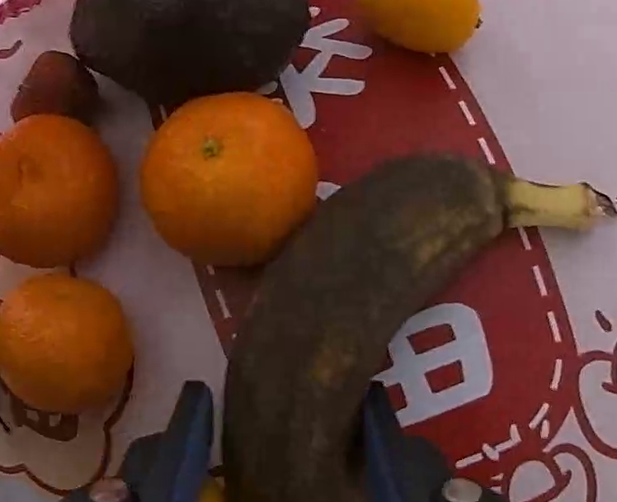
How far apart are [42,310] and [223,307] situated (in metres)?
0.050

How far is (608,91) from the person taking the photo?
13.8 centimetres

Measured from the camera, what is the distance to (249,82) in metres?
0.128

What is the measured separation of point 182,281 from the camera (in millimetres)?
144

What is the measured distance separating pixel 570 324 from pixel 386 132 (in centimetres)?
7.6

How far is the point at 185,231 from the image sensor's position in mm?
117

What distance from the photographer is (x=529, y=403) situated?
12.2 centimetres

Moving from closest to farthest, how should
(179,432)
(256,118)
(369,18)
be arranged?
(179,432), (256,118), (369,18)

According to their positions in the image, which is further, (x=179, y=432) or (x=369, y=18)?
(x=369, y=18)

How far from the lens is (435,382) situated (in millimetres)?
127

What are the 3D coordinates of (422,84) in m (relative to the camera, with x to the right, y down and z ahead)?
(0.035, -0.051, 0.147)

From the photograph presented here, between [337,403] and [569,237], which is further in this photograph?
[569,237]

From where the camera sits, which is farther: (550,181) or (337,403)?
(550,181)

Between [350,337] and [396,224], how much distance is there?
0.089 feet

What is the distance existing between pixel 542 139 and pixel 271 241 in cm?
8.7

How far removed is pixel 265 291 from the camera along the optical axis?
0.114 meters

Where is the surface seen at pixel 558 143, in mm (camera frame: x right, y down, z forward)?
(75, -33, 137)

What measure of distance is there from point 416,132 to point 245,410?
9.2 centimetres

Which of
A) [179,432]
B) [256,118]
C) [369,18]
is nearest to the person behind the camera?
[179,432]

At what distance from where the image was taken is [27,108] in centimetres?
13.8

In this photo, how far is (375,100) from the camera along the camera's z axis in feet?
0.485

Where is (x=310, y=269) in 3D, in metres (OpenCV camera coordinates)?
(0.000, 0.004, 0.110)

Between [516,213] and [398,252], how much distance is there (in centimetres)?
3.7
